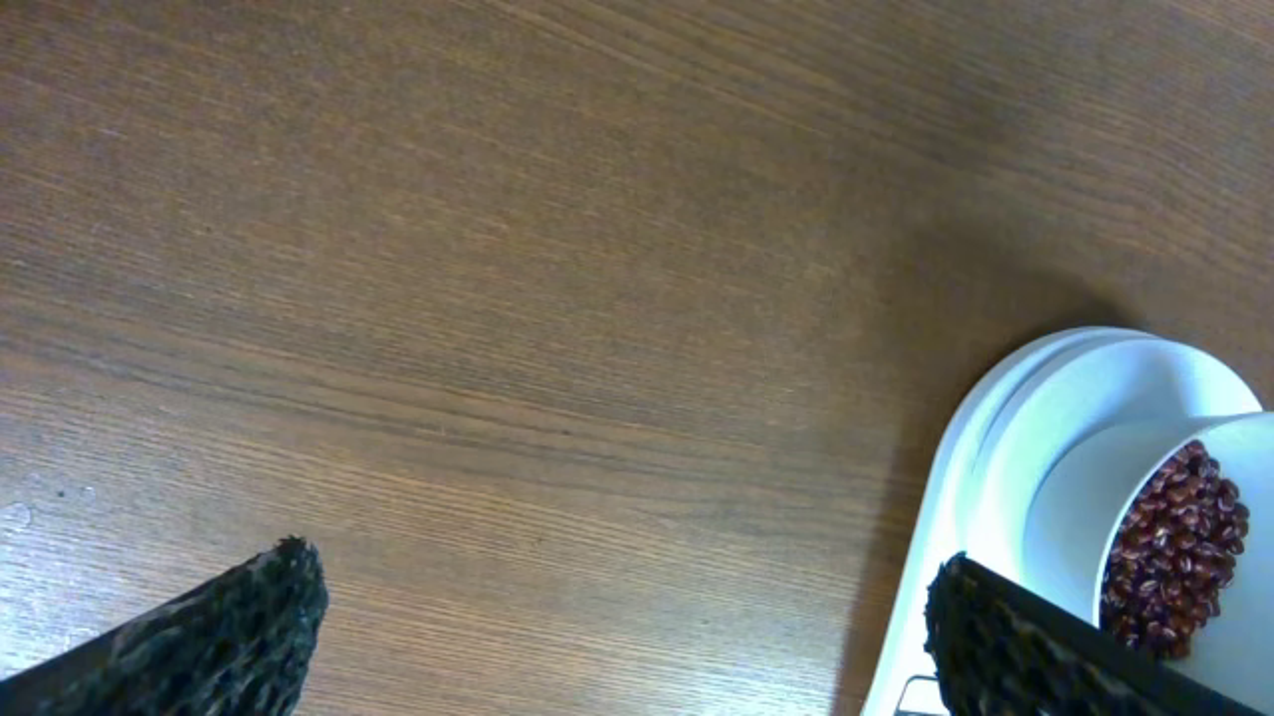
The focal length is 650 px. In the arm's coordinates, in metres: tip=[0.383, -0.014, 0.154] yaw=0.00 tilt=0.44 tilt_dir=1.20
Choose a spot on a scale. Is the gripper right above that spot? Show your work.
Scale: pixel (1089, 378)
Where the gripper would land: (565, 425)
Gap right in the image: about 0.203 m
Gap up in the image: about 0.020 m
Image right, in the arm's axes = (cos(yaw), sin(yaw)) = (cos(0.00), sin(0.00)) = (1.000, 0.000)
Image up, in the arm's axes = (-sin(yaw), cos(yaw)) = (0.000, 1.000)
Move = gap right * image right + gap up * image up = 0.203 * (1.000, 0.000) + 0.020 * (0.000, 1.000) = (0.203, 0.020) m
New position = tip + move = (0.383, -0.014) + (0.203, 0.020) = (0.586, 0.006) m
Length of the move = sqrt(0.203^2 + 0.020^2) = 0.204 m
Lined up (within 0.02 m)? 0.204 >= 0.02, so no
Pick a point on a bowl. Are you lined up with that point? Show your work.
Bowl: pixel (1095, 480)
Where the gripper would land: (565, 425)
Gap right in the image: about 0.187 m
Gap up in the image: about -0.015 m
Image right, in the arm's axes = (cos(yaw), sin(yaw)) = (cos(0.00), sin(0.00)) = (1.000, 0.000)
Image up, in the arm's axes = (-sin(yaw), cos(yaw)) = (0.000, 1.000)
Move = gap right * image right + gap up * image up = 0.187 * (1.000, 0.000) + (-0.015) * (0.000, 1.000) = (0.187, -0.015) m
New position = tip + move = (0.383, -0.014) + (0.187, -0.015) = (0.570, -0.029) m
Length of the move = sqrt(0.187^2 + (-0.015)^2) = 0.188 m
Lined up (within 0.02 m)? 0.188 >= 0.02, so no
